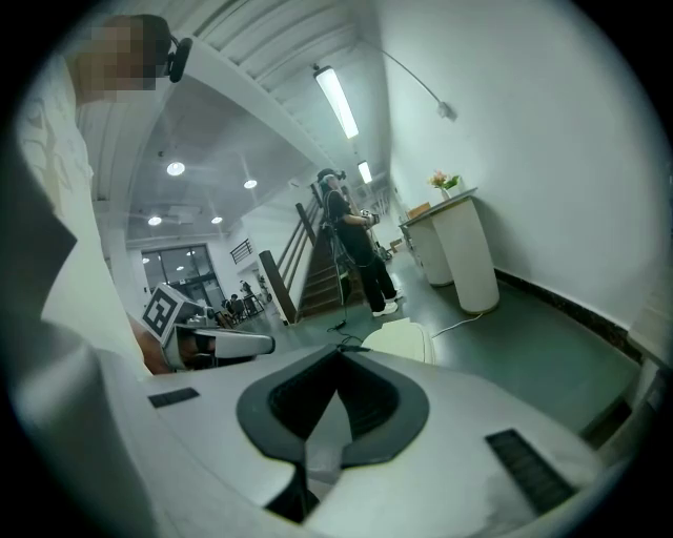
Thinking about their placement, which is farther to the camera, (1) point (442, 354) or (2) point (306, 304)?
(2) point (306, 304)

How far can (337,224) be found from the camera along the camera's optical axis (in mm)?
1427

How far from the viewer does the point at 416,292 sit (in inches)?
68.73

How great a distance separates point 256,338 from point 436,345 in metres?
1.07

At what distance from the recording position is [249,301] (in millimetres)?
5673

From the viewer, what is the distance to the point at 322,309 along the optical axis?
266.4 cm

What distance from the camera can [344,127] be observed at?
1.84 metres

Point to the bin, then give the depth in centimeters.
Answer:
[405, 339], 42.0 centimeters

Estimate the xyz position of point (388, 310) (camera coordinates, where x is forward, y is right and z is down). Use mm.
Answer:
(1612, 557, 474)

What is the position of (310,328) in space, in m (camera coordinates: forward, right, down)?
(2.191, -0.368, 0.902)

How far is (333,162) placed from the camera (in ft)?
10.52

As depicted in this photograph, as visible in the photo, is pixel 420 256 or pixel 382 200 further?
pixel 382 200

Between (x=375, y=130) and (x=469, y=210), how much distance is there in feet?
9.54

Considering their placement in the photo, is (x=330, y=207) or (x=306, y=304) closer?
(x=330, y=207)

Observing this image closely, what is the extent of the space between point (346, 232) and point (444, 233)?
81.4cm

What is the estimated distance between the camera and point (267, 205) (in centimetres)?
357.0

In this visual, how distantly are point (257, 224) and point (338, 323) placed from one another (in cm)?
248.0

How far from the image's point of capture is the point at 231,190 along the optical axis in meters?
4.97
